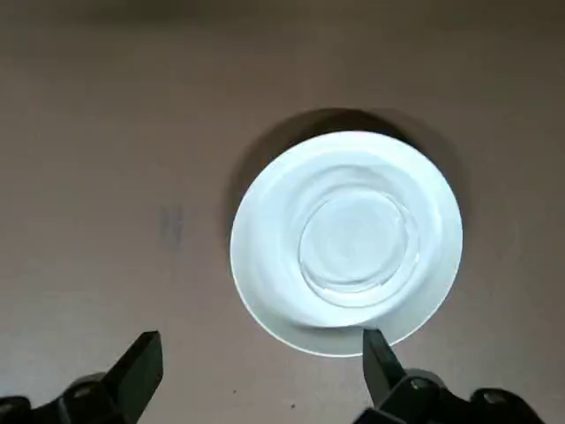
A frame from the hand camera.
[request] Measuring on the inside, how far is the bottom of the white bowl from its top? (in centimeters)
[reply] 1.6
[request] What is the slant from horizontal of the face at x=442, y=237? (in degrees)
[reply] 36
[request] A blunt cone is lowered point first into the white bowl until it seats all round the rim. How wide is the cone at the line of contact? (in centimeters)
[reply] 17.4
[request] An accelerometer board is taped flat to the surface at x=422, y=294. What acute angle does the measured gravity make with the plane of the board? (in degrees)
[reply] 44
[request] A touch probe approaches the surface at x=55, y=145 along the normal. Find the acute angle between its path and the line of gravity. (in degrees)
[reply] 0
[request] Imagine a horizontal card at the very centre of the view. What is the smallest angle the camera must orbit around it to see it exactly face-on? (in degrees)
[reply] 12
